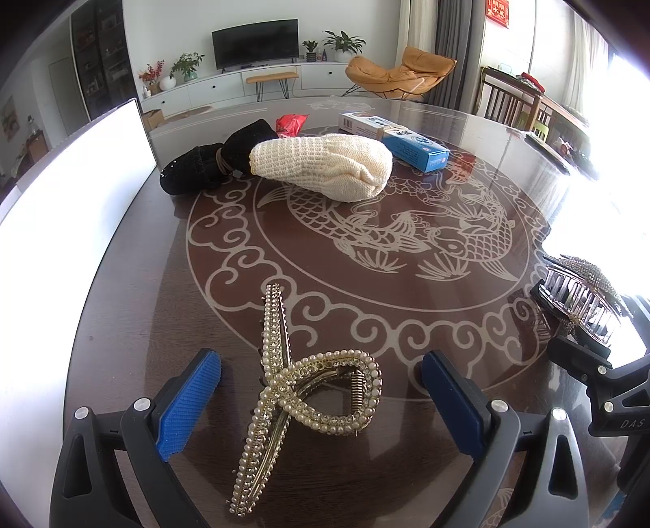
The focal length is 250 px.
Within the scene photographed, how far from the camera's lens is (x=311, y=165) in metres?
0.15

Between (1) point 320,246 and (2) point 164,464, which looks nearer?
(2) point 164,464

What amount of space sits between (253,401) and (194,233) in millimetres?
127

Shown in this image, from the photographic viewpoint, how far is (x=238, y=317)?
129 millimetres

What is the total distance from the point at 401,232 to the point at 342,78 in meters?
2.72

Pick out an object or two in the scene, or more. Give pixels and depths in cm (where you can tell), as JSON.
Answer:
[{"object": "red packet", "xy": [290, 122], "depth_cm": 23.2}, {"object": "glass-topped table", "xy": [406, 260]}]

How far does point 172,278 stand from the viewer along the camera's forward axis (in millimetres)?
144

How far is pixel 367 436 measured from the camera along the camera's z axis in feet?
0.31

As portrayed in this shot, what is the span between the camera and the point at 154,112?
1.74 metres

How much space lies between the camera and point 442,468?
3.21 inches

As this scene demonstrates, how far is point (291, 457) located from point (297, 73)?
9.186ft

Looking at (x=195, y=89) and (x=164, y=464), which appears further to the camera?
(x=195, y=89)

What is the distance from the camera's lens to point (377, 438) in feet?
0.31

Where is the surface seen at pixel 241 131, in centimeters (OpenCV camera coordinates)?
(-6.8, -13.0, 18.0)

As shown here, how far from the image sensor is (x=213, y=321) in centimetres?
12.7

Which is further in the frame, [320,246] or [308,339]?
[320,246]

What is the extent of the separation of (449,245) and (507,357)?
8.7 cm

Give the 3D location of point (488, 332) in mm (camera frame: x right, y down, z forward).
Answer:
(99, 30, 121)
